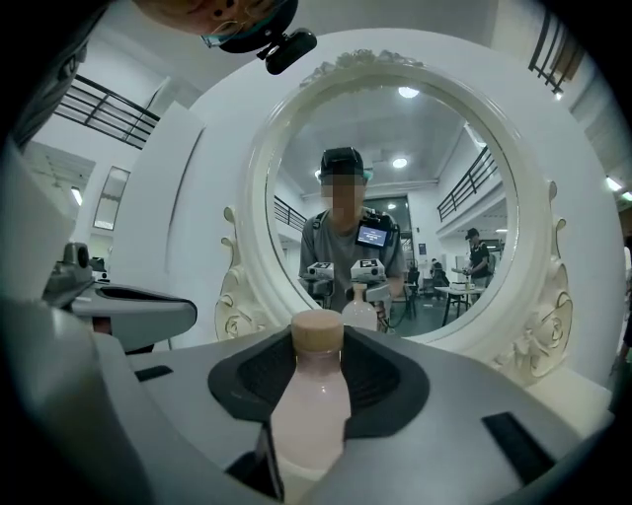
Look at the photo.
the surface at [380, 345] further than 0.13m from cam No.
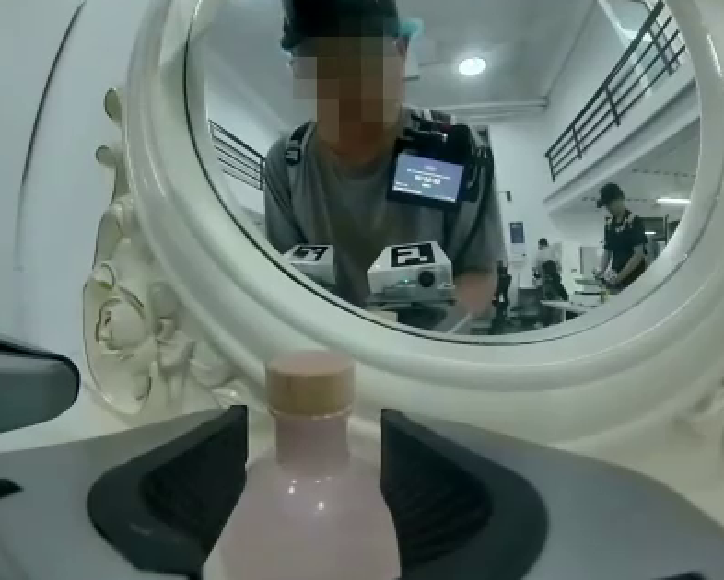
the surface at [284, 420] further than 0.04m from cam Yes.
